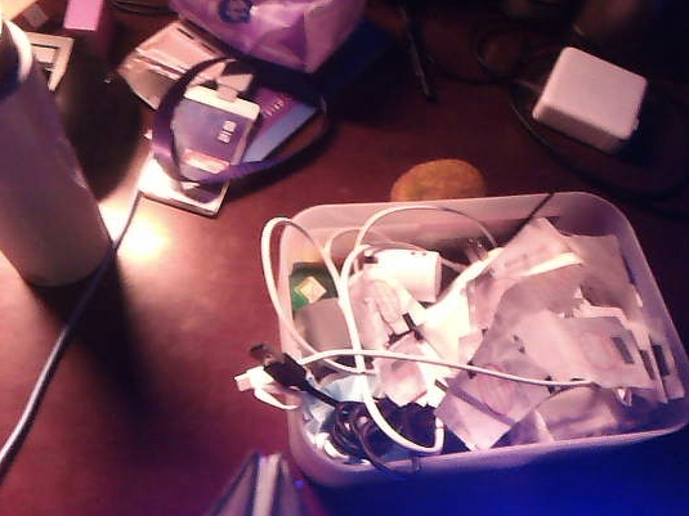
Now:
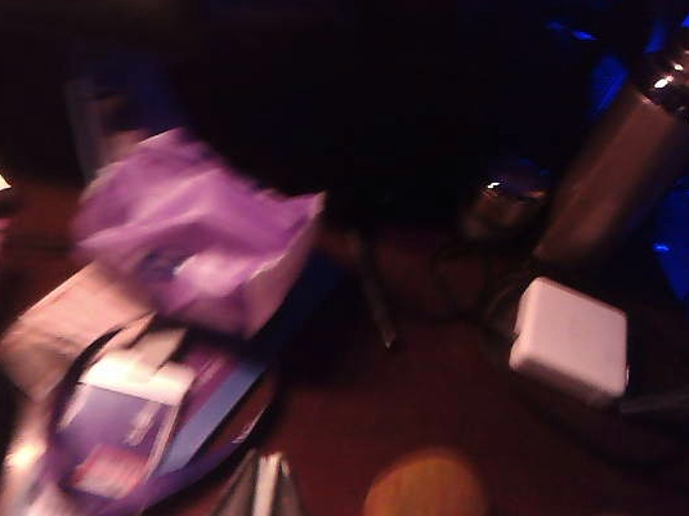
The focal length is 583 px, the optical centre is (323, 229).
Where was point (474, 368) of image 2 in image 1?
[499, 118]
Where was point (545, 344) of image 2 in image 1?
[565, 97]
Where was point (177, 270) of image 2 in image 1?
[249, 11]
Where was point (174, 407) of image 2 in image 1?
[251, 120]
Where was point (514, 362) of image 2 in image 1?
[536, 113]
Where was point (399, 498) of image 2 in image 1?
[417, 177]
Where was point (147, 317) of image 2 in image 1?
[228, 59]
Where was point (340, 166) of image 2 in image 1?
out of view
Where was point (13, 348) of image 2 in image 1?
[133, 70]
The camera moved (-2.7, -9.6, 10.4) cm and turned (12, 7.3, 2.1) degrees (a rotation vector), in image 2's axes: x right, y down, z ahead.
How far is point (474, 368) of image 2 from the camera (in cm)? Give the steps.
In image 1: (499, 118)
Lens distortion: small
With the camera's turn undone = (499, 118) rotated by (-12, -7.3, -2.1) degrees = (416, 238)
Disparity in y = 238 - 368 = -130 px
Pixels from centre = 238 - 229 = 9 px
Depth = (focal length * move down - pixels from centre * move ahead) / disparity = (583 * (-9.6) - 9 * 10.4) / (-130) = (-5596.8 - 93.6) / (-130) = -5690.4 / (-130) = 43.8 cm
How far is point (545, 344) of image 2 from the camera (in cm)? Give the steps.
In image 1: (565, 97)
Lens distortion: small
With the camera's turn undone = (565, 97) rotated by (-12, -7.3, -2.1) degrees = (474, 217)
Disparity in y = 217 - 344 = -127 px
Pixels from centre = 217 - 229 = -12 px
Depth = (focal length * move down - pixels from centre * move ahead) / disparity = (583 * (-9.6) - (-12) * 10.4) / (-127) = (-5596.8 - (-124.8)) / (-127) = -5472 / (-127) = 43.1 cm
